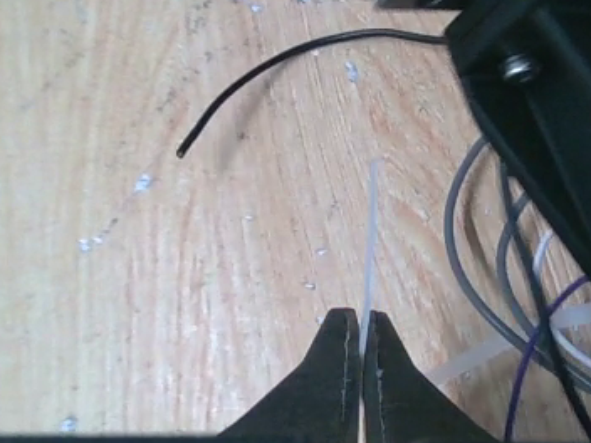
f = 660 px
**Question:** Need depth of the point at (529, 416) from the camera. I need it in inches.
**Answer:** approximately 6.6 in

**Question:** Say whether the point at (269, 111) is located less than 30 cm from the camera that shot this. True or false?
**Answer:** true

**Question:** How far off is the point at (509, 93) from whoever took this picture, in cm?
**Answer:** approximately 12.5 cm

